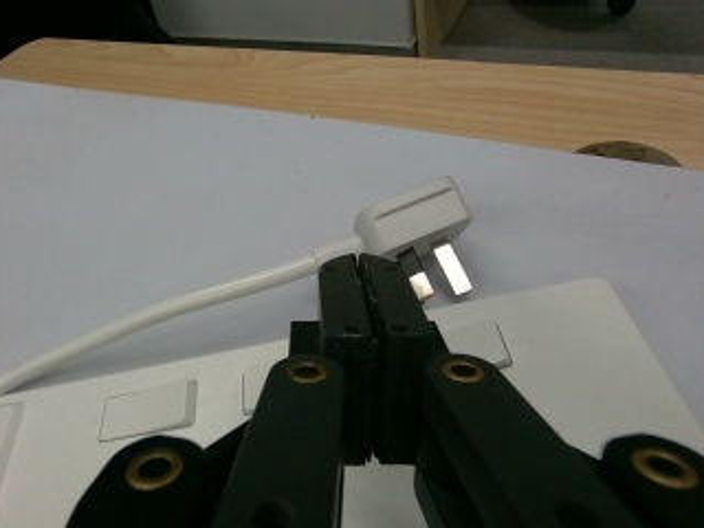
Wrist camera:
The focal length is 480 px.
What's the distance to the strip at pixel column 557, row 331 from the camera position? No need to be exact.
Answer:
~13 cm
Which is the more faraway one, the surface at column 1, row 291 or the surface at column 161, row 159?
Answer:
The surface at column 161, row 159
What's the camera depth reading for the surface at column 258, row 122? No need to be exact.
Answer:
~26 cm
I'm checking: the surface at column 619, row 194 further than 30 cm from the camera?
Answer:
Nope
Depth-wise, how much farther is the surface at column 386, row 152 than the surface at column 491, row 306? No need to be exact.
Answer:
~9 cm
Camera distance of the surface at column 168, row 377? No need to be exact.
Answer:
~14 cm
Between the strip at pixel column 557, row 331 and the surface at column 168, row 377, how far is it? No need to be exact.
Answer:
~11 cm
